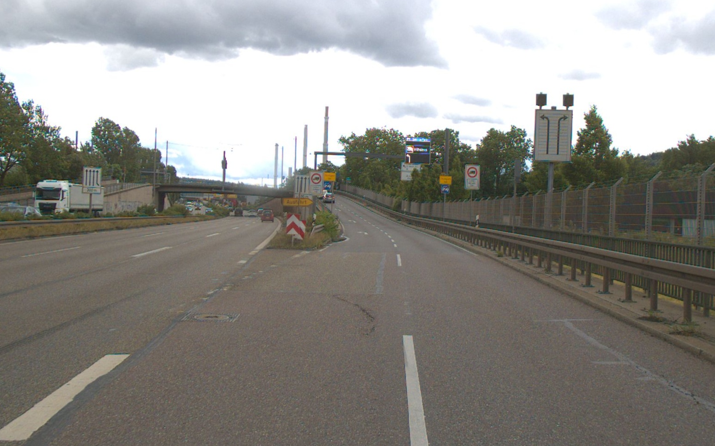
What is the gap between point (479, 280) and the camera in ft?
56.6

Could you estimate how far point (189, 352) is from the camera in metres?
8.00

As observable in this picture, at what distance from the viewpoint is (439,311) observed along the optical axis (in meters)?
11.6

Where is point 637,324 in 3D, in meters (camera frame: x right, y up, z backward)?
(3.97, -1.37, -10.51)

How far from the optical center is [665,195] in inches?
549

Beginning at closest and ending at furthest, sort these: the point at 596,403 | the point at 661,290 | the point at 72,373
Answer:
the point at 596,403 → the point at 72,373 → the point at 661,290

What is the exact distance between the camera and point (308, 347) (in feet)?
27.7

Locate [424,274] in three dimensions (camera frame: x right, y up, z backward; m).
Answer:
(1.68, -1.24, -18.80)

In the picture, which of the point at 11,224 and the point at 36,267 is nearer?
the point at 36,267

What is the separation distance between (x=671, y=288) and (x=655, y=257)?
91 centimetres

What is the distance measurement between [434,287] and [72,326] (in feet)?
25.5

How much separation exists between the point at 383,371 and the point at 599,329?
4208 millimetres

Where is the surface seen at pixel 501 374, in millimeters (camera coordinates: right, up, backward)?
(1368, -1364, -7074)

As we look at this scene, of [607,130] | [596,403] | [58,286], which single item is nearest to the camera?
[596,403]

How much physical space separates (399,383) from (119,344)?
11.5 ft

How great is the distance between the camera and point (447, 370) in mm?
7279

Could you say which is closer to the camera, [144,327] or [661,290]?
[144,327]

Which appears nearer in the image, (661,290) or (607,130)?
(661,290)

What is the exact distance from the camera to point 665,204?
1392 cm

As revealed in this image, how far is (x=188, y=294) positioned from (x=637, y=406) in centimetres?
923

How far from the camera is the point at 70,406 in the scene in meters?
5.79

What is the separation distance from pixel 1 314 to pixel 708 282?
9.66m

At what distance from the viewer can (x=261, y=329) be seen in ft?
31.1
